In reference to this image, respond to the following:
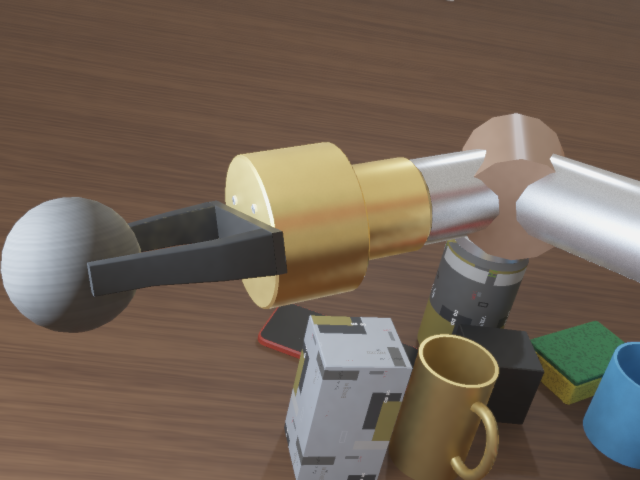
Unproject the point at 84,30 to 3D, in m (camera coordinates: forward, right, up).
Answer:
(1.529, -0.414, 0.368)

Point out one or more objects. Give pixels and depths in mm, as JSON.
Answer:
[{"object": "mug", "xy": [446, 411], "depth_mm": 713}, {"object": "ball", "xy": [61, 261], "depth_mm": 396}]

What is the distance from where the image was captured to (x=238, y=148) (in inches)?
49.05

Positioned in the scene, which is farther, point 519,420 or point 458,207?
point 519,420

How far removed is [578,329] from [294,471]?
386 mm

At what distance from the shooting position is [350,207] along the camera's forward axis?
43.8 cm

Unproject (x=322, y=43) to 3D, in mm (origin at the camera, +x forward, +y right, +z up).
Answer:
(1719, 5, 388)

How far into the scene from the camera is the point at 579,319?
1.030m

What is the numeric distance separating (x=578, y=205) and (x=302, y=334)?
1.551ft

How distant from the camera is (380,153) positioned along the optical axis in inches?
52.18

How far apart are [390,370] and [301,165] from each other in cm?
28.2

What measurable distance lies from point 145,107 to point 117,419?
66.3cm

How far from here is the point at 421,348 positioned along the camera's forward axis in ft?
2.402

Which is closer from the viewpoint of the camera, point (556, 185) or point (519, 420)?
point (556, 185)

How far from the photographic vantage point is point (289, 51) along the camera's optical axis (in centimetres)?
164.1

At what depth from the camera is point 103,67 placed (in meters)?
1.403

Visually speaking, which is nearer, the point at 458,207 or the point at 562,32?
the point at 458,207

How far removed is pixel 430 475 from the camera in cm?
75.0
